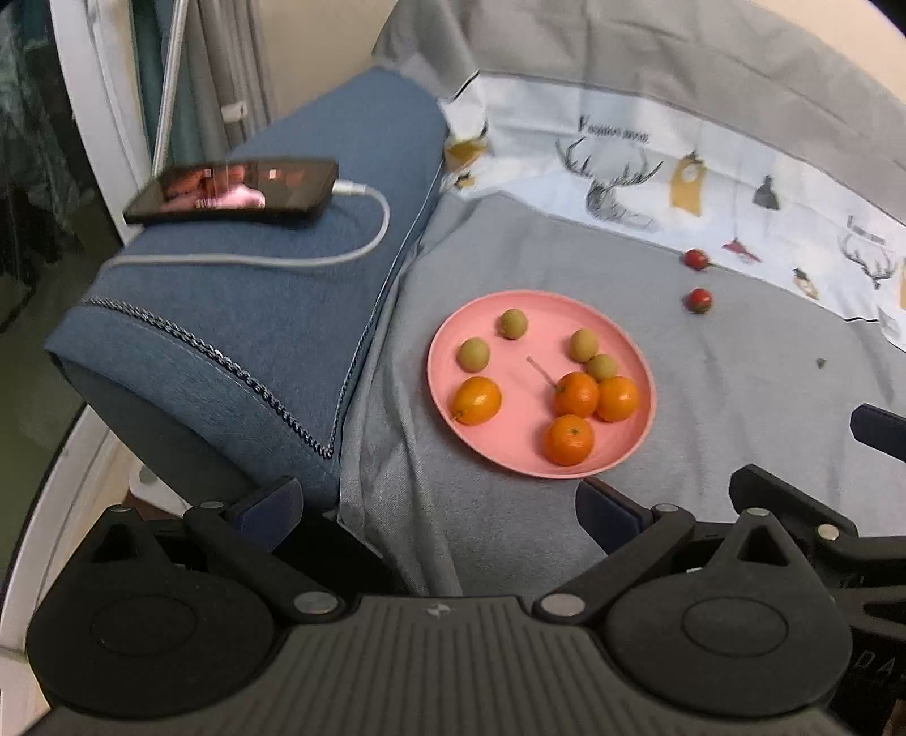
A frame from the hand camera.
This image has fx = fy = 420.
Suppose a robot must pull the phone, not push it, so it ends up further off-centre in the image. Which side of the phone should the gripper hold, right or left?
left
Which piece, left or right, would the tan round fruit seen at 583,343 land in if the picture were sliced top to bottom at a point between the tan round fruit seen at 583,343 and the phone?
right
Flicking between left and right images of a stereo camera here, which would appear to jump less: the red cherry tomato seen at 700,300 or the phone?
the red cherry tomato
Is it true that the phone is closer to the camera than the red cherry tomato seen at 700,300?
yes
